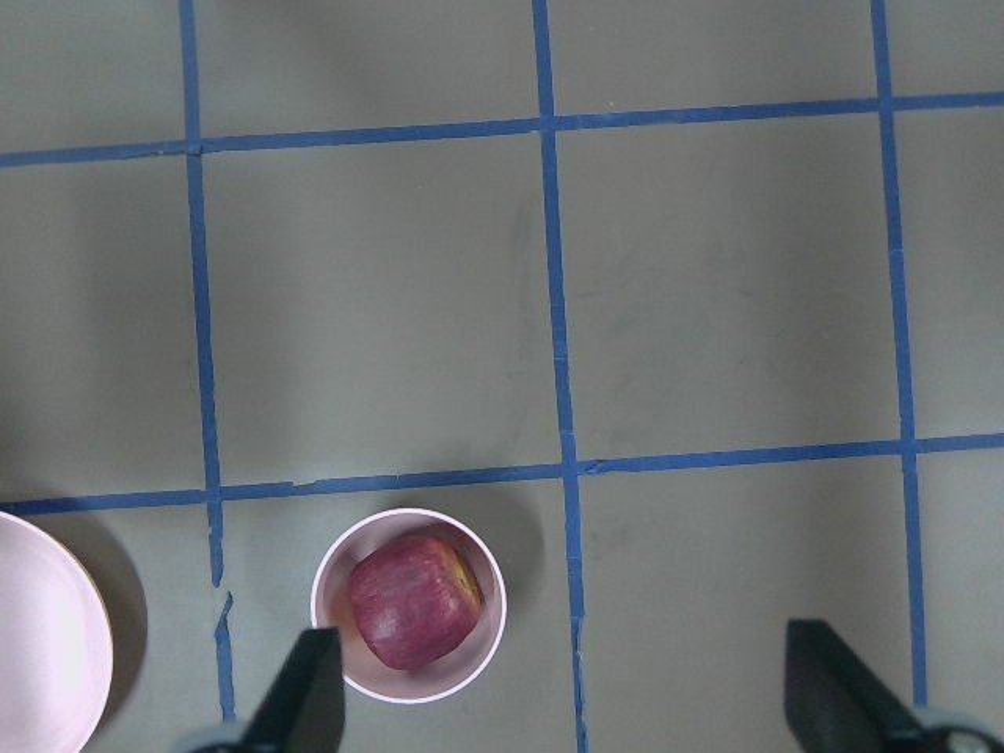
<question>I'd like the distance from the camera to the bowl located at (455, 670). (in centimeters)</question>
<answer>It's about 46.7 centimeters away.</answer>
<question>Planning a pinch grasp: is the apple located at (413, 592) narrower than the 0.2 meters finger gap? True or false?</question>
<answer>True.</answer>
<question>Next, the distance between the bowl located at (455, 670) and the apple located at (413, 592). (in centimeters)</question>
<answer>Around 6.1 centimeters, point to point.</answer>
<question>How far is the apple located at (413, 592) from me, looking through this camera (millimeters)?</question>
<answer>It's 455 millimeters away.</answer>
